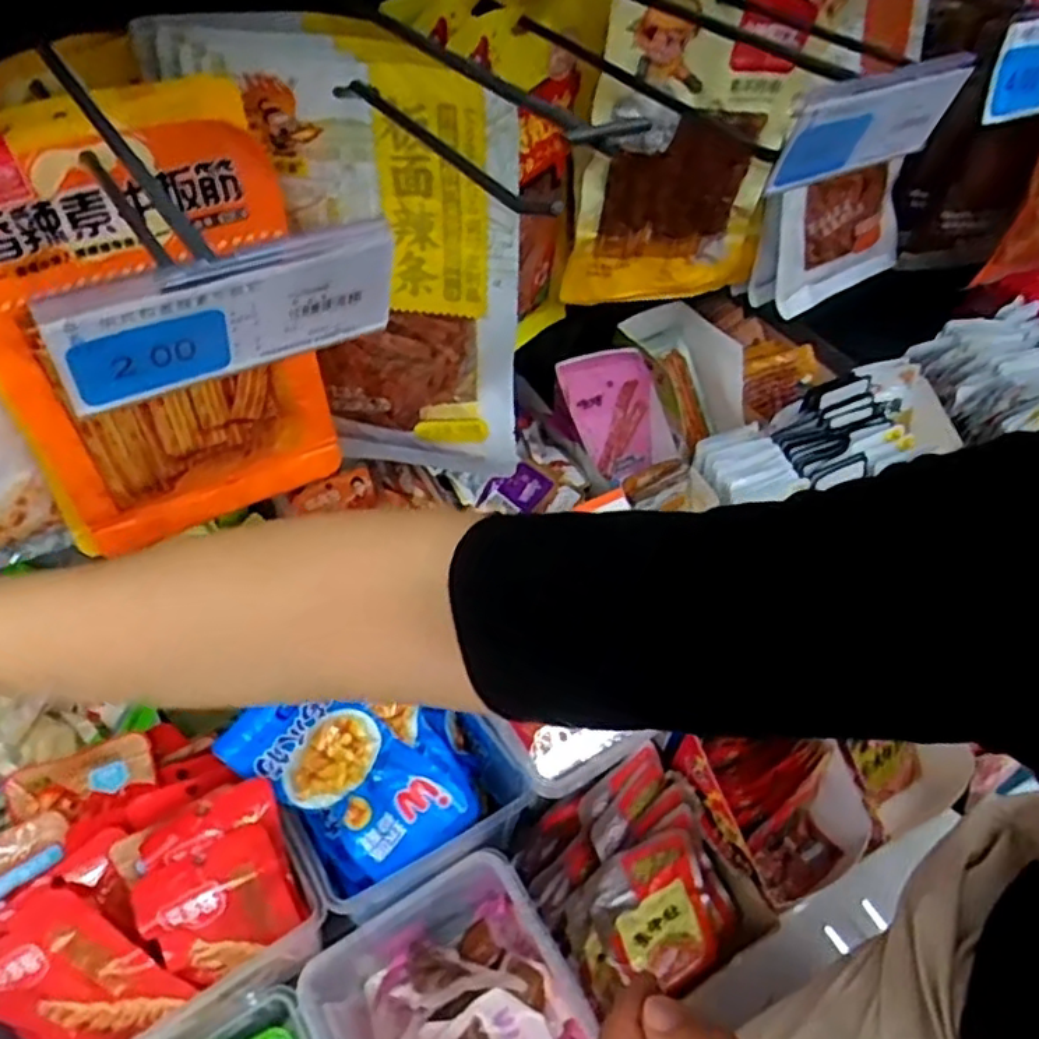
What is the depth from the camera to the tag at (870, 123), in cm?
34.6
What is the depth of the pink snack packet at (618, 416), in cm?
78.1
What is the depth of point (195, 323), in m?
0.239
